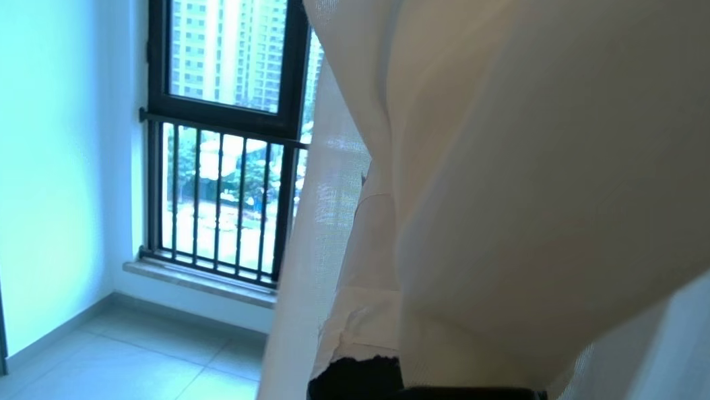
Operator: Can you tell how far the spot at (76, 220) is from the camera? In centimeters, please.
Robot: About 209.4 centimeters
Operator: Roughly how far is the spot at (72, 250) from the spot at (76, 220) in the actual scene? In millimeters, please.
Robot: About 147 millimeters
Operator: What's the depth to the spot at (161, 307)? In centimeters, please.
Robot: About 235.0 centimeters
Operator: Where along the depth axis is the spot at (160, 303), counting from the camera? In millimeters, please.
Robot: About 2346 millimeters
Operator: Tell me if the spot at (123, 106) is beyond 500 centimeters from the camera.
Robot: No
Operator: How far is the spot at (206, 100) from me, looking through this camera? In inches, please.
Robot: About 83.4 inches
